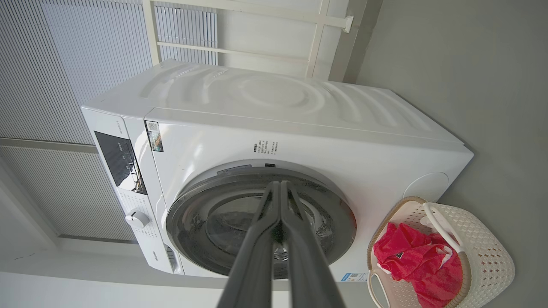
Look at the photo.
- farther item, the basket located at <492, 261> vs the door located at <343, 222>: the door
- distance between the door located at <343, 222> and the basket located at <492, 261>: 0.26 m
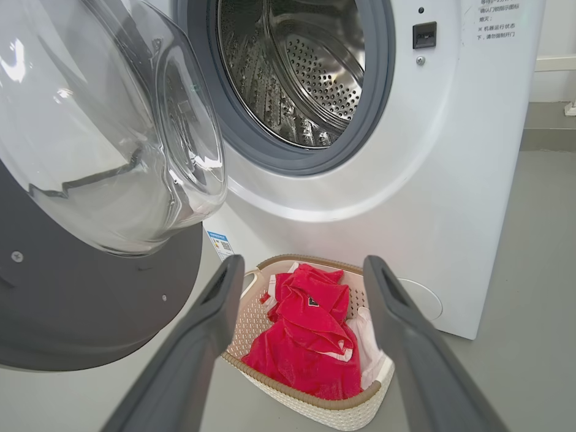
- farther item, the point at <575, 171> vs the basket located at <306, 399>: the point at <575, 171>
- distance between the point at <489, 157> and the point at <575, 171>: 0.78 m
